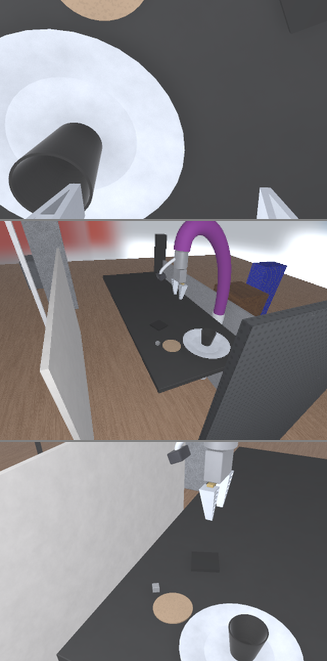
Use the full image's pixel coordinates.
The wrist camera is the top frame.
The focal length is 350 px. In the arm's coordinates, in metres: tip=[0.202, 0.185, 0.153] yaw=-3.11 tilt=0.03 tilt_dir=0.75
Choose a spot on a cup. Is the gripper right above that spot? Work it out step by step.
Cup: at (56, 172)
Going straight down, the gripper lands at: (196, 25)
Error right in the image ≈ -0.155 m
Error up in the image ≈ -0.164 m
Image right, in the arm's axes = (cos(yaw), sin(yaw)) = (cos(-3.11), sin(-3.11)) = (-1.000, -0.032)
Image up, in the arm's axes = (-sin(yaw), cos(yaw)) = (0.032, -1.000)
Move = error right * image right + error up * image up = -0.155 * (-1.000, -0.032) + (-0.164) * (0.032, -1.000) = (0.150, 0.169) m
New position = tip + move = (0.202, 0.185) + (0.150, 0.169) = (0.352, 0.354) m
Distance to move = sqrt(0.150^2 + 0.169^2) = 0.226 m
Lined up (within 0.02 m)? 0.226 >= 0.02, so no
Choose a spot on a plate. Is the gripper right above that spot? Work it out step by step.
Plate: at (55, 94)
Going straight down, the gripper lands at: (196, 25)
Error right in the image ≈ -0.154 m
Error up in the image ≈ -0.078 m
Image right, in the arm's axes = (cos(yaw), sin(yaw)) = (cos(-3.11), sin(-3.11)) = (-1.000, -0.032)
Image up, in the arm's axes = (-sin(yaw), cos(yaw)) = (0.032, -1.000)
Move = error right * image right + error up * image up = -0.154 * (-1.000, -0.032) + (-0.078) * (0.032, -1.000) = (0.152, 0.083) m
New position = tip + move = (0.202, 0.185) + (0.152, 0.083) = (0.354, 0.268) m
Distance to move = sqrt(0.152^2 + 0.083^2) = 0.173 m
Lined up (within 0.02 m)? 0.173 >= 0.02, so no
